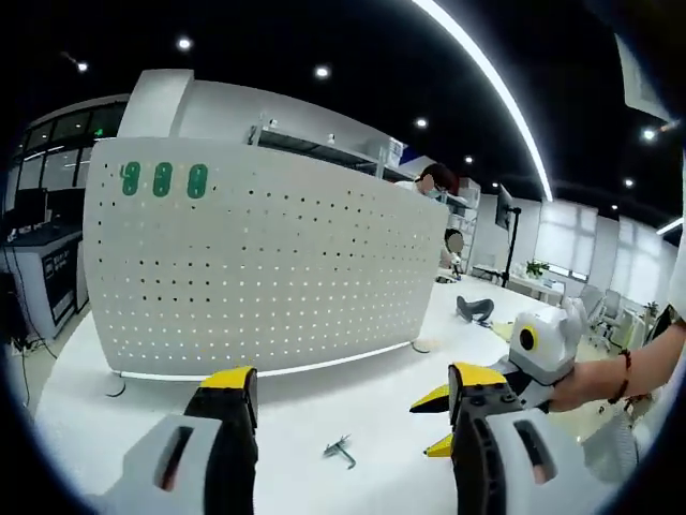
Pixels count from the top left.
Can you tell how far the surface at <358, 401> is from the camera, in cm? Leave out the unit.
33.5
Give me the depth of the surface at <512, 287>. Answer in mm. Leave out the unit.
2761
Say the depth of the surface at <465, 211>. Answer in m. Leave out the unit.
4.455
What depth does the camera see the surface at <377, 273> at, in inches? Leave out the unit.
17.1
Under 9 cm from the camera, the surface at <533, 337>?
nope
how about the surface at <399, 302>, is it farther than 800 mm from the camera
nope
